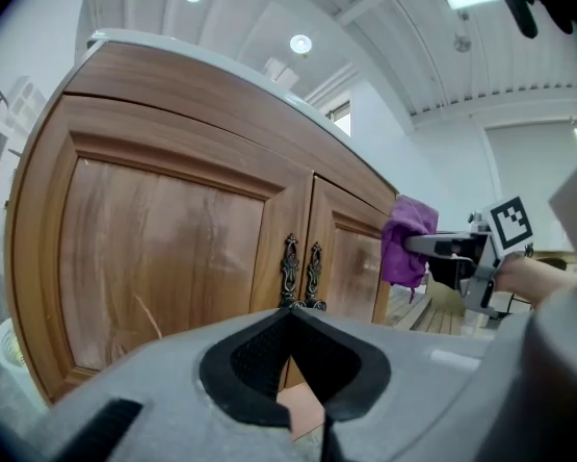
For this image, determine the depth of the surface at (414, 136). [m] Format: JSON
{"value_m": 1.92}
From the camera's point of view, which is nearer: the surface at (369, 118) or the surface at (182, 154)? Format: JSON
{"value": "surface at (182, 154)"}
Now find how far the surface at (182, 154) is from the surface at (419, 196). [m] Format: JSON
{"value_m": 2.66}
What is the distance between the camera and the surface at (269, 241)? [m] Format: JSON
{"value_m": 0.15}
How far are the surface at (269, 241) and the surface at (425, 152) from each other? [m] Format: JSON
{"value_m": 2.92}
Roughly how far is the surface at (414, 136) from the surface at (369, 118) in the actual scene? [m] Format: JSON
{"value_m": 1.09}
